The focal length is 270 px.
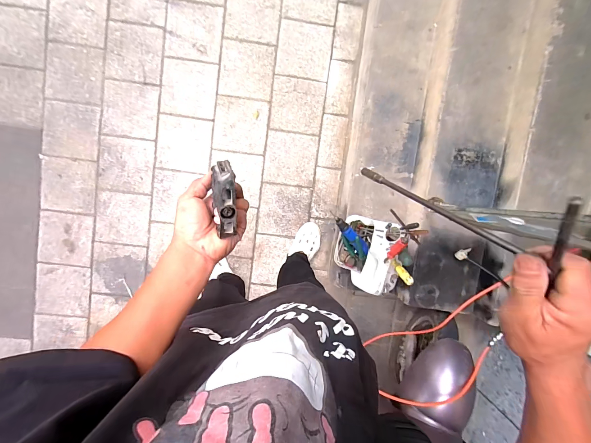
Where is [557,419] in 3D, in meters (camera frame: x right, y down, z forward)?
(0.267, 0.202, 0.279)

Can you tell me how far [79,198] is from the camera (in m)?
1.24

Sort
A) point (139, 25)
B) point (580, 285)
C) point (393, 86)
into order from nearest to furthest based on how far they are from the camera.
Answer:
point (580, 285)
point (393, 86)
point (139, 25)

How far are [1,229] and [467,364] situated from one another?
1.97m

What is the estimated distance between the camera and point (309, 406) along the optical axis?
24.5 cm

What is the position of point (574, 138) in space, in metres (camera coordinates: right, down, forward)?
(0.892, -0.266, 0.874)

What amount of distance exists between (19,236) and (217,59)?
1.21 meters

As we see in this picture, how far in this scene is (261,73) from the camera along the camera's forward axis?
1.25 metres

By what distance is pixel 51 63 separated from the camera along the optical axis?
3.887ft

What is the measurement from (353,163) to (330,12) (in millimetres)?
700

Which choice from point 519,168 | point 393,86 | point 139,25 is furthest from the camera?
point 139,25

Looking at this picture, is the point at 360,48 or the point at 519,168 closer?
the point at 519,168

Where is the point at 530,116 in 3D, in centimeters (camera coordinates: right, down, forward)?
(77.9, -34.7, 90.7)

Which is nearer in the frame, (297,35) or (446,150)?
(446,150)

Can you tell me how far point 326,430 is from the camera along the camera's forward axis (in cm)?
24.9

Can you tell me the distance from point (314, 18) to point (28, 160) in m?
1.42

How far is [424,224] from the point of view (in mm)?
1032

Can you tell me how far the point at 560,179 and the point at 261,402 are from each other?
1183 millimetres

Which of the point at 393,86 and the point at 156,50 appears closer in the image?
the point at 393,86

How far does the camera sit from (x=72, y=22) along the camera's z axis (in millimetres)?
1183

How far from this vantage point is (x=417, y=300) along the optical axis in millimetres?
1055

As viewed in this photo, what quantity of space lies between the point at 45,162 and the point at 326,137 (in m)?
1.26

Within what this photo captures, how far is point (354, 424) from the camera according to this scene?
243 millimetres
